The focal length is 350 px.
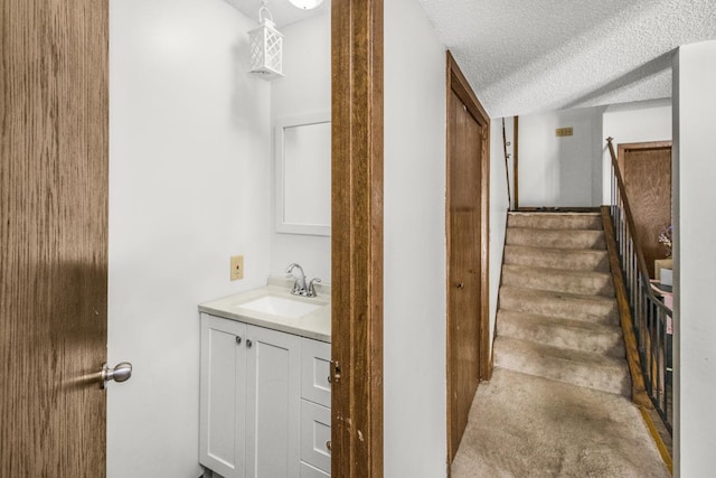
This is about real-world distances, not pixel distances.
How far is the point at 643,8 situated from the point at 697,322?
4.45 ft

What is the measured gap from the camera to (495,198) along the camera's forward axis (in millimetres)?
3080

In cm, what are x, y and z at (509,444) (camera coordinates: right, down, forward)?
(89, 120, 207)

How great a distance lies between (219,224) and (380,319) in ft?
4.19

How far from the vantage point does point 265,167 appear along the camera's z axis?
220 centimetres

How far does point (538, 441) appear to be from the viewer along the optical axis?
82.8 inches

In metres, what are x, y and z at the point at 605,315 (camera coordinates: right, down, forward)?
(2.15, 0.66, 3.08)

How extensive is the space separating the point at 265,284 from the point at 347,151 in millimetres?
1497

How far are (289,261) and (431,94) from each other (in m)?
1.27

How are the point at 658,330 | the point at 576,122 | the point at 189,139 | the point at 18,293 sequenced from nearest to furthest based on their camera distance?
the point at 18,293 → the point at 189,139 → the point at 658,330 → the point at 576,122

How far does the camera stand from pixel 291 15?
2.07 metres

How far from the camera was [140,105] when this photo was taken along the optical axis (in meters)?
1.53

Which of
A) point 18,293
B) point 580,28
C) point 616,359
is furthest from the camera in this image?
point 616,359

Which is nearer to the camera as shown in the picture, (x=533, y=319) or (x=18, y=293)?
(x=18, y=293)

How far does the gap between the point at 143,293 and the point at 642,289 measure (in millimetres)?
3238

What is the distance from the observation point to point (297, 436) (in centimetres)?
147

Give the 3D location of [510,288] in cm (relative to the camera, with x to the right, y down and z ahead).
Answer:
(156, 50, 361)

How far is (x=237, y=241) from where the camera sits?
2.04 m

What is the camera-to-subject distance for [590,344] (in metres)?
2.93

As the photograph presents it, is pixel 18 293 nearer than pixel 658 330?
Yes

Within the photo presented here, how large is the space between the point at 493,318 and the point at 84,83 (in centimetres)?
329

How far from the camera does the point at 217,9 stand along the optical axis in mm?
1853

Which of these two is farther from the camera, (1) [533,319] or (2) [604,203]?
(2) [604,203]
